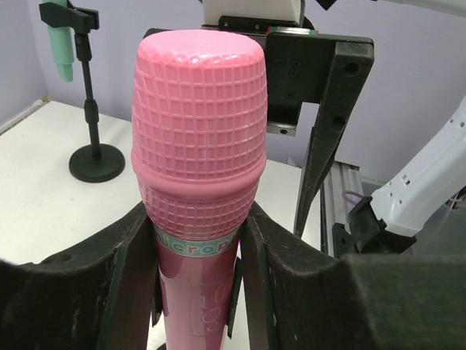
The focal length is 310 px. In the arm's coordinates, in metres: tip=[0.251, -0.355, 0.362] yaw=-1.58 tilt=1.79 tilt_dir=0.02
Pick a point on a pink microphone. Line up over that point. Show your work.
Pink microphone: pixel (199, 159)
Spot straight below the gripper: below the picture
Offset right in the picture ≈ -0.005 m
Offset up in the picture ≈ -0.039 m, ignoring height (the point only appears above the landing spot because of the viewpoint)
Picture right, in the arm's axes = (cos(yaw), sin(yaw)) = (cos(-1.58), sin(-1.58)) = (-0.009, -1.000)
Picture up, in the arm's axes = (-sin(yaw), cos(yaw)) = (1.000, -0.009)
Move = offset right × picture right + offset up × picture up = -0.005 × (-0.009, -1.000) + (-0.039) × (1.000, -0.009) = (-0.039, 0.005) m
New position = tip + move = (0.251, -0.355) + (-0.039, 0.005) = (0.212, -0.350) m
Distance to move = √((-0.039)² + 0.005²) = 0.039 m
Lined up before moving (within 0.02 m)? 0.039 ≥ 0.02, so no
